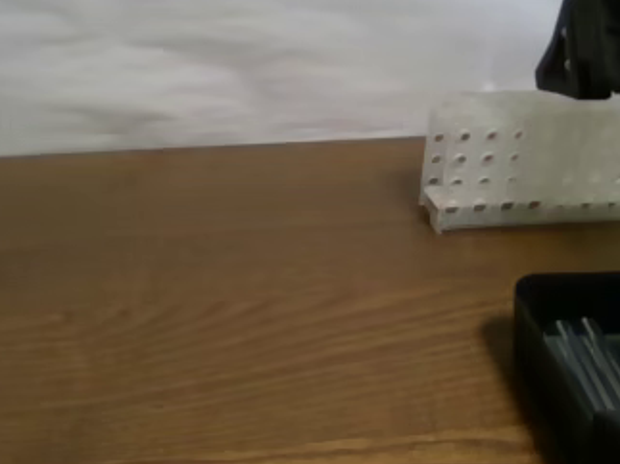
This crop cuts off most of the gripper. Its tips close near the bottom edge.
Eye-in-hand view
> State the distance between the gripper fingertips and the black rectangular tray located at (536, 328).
The gap between the jaw tips and the black rectangular tray is about 0.265 m.
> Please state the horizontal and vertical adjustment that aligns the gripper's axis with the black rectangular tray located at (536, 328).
The in-plane displacement from the gripper axis to the black rectangular tray located at (536, 328) amounts to 0.124 m to the right and 0.121 m down.
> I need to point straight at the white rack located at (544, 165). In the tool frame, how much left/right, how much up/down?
The in-plane displacement from the gripper axis to the white rack located at (544, 165) amounts to 0.181 m to the right and 0.101 m down.
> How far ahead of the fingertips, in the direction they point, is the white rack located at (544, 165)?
Ignoring sideways offset, the white rack is ahead of the fingertips along the approach axis by 0.380 m.
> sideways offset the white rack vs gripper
Compared with the fingertips, the white rack sits off to the side by 0.181 m to the right.
